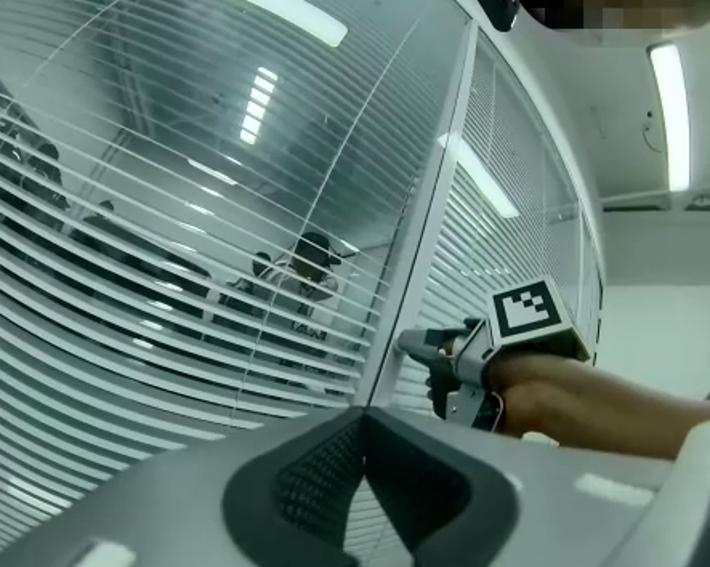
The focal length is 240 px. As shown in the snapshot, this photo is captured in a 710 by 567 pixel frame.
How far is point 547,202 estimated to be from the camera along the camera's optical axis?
29.95 inches

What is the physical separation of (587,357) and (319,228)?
0.308 metres

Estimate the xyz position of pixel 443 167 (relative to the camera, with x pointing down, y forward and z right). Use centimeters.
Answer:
(-20.4, 38.5, 15.2)

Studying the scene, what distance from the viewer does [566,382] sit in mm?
133

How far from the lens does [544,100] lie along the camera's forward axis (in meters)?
0.890

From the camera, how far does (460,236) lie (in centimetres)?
44.1

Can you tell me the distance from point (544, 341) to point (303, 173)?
312 millimetres

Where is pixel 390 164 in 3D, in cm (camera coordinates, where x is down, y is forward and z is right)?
(-18.9, 35.9, 5.4)

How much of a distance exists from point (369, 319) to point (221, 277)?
193 millimetres

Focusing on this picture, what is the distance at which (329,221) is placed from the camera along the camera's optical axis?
1.009 ft

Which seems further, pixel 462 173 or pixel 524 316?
pixel 462 173

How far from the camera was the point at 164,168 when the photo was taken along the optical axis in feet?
0.663

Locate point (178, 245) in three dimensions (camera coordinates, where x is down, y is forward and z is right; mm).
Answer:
(-38, 211, -175)

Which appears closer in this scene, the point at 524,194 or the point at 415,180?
the point at 415,180

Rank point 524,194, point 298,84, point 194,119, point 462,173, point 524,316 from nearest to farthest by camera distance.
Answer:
point 524,316 < point 194,119 < point 298,84 < point 462,173 < point 524,194

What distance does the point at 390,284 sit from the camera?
349 mm

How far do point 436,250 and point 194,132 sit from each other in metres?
0.386

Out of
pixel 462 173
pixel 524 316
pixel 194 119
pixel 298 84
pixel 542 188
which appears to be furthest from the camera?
pixel 542 188

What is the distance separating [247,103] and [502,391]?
0.408m

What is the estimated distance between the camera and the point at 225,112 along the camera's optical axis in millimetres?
233

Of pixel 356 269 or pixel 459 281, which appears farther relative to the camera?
pixel 459 281

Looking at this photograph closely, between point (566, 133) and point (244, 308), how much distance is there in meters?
1.941

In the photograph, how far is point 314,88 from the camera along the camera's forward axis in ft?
0.972
